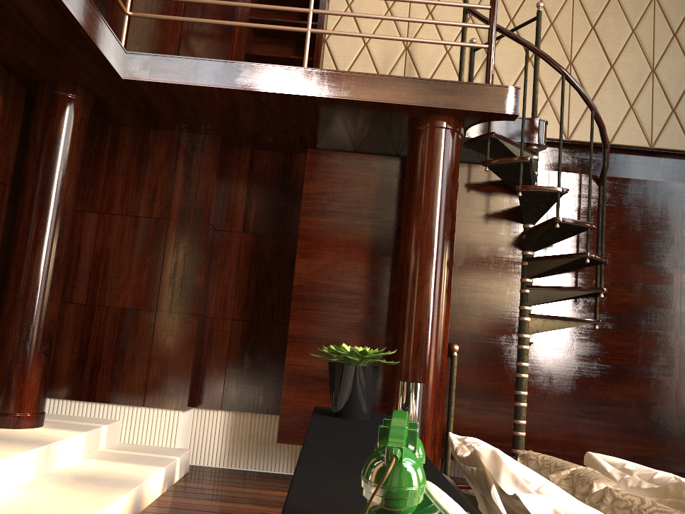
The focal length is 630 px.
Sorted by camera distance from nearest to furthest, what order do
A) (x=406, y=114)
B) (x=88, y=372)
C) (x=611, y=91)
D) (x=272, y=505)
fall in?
(x=272, y=505)
(x=406, y=114)
(x=88, y=372)
(x=611, y=91)

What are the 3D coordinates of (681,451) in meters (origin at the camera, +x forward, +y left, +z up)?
(3.67, -1.97, -1.13)

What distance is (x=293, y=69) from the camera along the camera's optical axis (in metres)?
3.47

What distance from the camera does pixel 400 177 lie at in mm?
3886

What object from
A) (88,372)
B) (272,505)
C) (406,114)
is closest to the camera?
(272,505)

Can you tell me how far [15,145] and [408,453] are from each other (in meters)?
3.76

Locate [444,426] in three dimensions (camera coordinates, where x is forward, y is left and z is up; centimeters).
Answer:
(367, -60, -99)

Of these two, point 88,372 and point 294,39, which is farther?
point 294,39

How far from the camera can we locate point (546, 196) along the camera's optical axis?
3525 millimetres

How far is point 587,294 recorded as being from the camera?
11.9 feet

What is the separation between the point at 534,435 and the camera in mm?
3671

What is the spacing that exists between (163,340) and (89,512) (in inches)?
66.7

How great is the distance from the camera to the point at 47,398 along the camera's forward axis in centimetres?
398

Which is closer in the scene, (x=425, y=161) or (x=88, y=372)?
(x=425, y=161)

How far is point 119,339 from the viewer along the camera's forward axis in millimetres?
4019

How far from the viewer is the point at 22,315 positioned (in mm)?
3348

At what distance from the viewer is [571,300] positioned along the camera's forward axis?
12.4ft

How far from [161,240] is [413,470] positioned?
3.86 m

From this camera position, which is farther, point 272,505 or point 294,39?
point 294,39

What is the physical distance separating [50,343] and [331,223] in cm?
174

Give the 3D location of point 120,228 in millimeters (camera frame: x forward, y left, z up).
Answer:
(4130, 1467, 192)

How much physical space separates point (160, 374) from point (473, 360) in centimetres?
196

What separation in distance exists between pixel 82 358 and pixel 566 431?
302 cm
